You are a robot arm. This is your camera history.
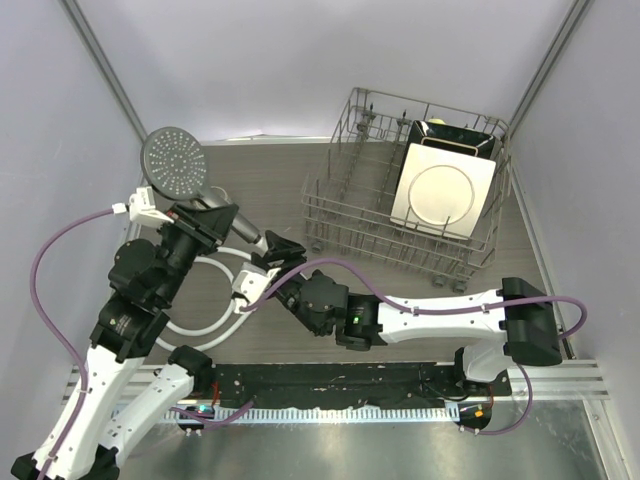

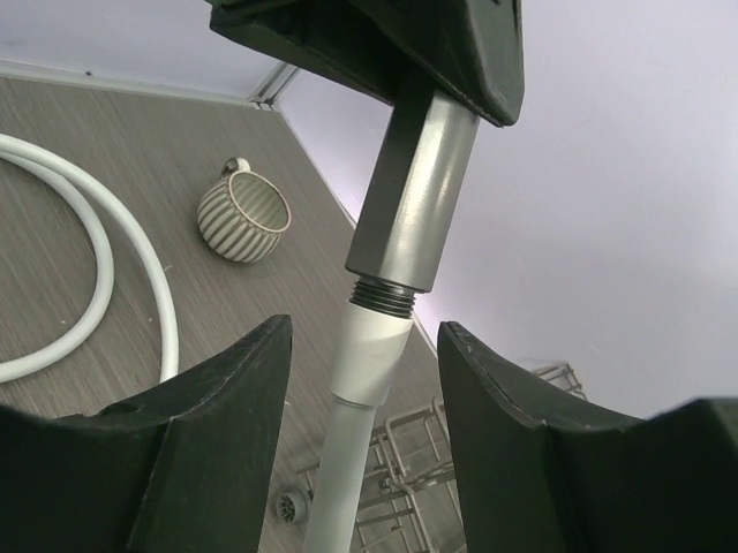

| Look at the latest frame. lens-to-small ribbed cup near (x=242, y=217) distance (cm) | 48 |
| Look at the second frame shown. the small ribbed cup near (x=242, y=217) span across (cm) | 9 |
